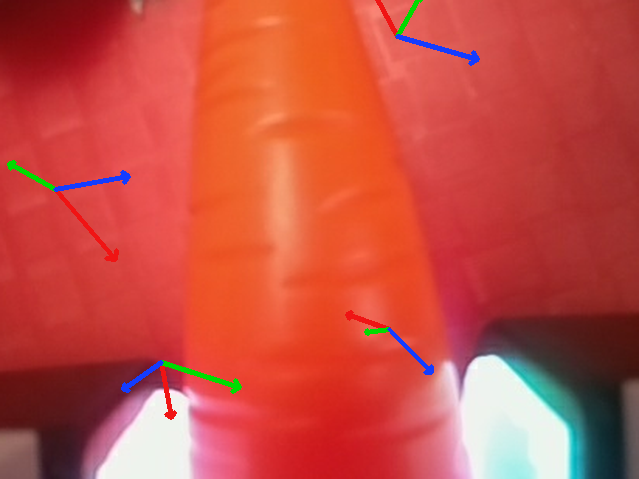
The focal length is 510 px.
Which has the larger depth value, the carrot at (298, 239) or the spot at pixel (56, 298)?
spot at pixel (56, 298)
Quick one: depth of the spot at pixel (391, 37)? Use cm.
6.4
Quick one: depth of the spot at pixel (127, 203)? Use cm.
6.7
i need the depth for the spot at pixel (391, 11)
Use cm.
6.4
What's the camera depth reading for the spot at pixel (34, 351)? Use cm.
7.0
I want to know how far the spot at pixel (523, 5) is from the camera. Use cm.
6.3
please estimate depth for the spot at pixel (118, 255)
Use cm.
6.8
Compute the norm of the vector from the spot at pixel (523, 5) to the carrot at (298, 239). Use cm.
4.4
